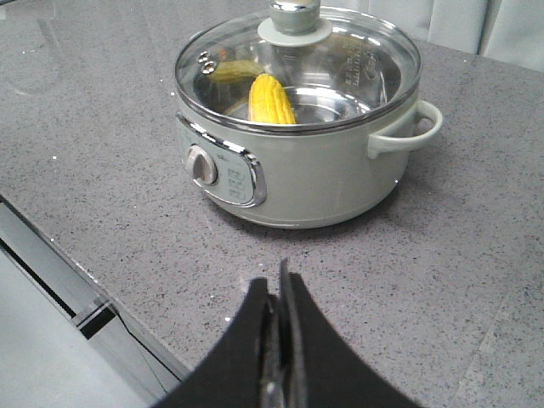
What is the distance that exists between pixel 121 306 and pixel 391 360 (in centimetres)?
24.0

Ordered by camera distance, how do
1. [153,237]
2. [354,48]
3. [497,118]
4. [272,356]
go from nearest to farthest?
1. [272,356]
2. [153,237]
3. [354,48]
4. [497,118]

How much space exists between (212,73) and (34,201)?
0.841 feet

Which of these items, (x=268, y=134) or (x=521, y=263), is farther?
(x=521, y=263)

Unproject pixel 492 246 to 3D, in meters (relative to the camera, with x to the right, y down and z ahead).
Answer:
(0.217, 0.050, 0.410)

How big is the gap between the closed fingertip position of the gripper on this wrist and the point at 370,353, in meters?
0.26

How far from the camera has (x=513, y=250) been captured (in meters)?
0.41

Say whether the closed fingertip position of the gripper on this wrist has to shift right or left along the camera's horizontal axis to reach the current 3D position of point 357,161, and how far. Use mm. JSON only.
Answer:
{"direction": "right", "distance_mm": 73}

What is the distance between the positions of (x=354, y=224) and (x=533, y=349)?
0.18 metres

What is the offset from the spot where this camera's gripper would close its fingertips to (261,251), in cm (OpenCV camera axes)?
(-1.1, 2.6, 30.5)

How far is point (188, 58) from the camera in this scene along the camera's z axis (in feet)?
1.43

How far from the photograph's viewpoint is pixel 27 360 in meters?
1.13

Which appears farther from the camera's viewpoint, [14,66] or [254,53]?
[14,66]

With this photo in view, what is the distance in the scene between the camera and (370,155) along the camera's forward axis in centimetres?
36.0

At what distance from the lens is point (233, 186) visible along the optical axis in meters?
0.38

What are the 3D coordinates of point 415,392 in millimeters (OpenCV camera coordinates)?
(110, 149, 319)

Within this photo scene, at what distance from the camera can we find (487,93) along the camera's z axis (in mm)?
598

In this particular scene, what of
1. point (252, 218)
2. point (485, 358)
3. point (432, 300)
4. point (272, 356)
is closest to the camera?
point (272, 356)

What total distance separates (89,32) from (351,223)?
677 mm

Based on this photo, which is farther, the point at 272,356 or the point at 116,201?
the point at 116,201

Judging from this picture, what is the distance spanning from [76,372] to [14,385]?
16.3 centimetres

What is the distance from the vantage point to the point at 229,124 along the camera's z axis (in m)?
0.35

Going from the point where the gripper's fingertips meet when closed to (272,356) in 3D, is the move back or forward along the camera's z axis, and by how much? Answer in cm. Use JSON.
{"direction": "back", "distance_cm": 2.7}

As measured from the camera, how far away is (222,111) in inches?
18.63

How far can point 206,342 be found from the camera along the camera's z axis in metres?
0.36

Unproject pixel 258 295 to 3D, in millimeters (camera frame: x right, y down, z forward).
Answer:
(-2, 24, 100)

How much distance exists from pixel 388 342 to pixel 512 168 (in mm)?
275
